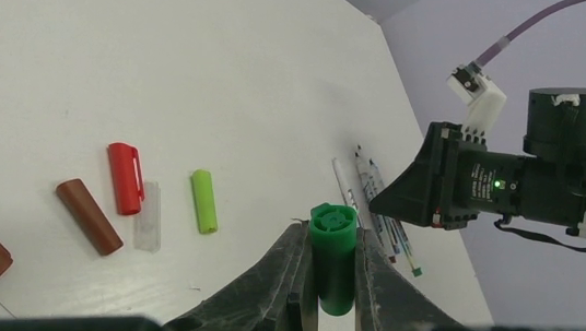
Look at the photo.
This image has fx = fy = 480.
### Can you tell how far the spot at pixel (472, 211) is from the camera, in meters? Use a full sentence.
The depth of the spot at pixel (472, 211) is 0.451 meters.

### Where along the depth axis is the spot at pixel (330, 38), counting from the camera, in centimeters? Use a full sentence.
Measured from the camera, the spot at pixel (330, 38) is 64.2 centimeters away.

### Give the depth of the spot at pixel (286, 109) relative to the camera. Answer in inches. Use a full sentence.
The depth of the spot at pixel (286, 109) is 18.4 inches.

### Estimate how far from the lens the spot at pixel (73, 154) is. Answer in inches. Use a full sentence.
In camera coordinates, the spot at pixel (73, 154) has a depth of 10.5 inches.

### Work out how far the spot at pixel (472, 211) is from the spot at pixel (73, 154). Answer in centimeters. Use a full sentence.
Taking depth into account, the spot at pixel (472, 211) and the spot at pixel (73, 154) are 35.1 centimeters apart.

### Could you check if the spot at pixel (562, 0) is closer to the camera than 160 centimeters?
yes

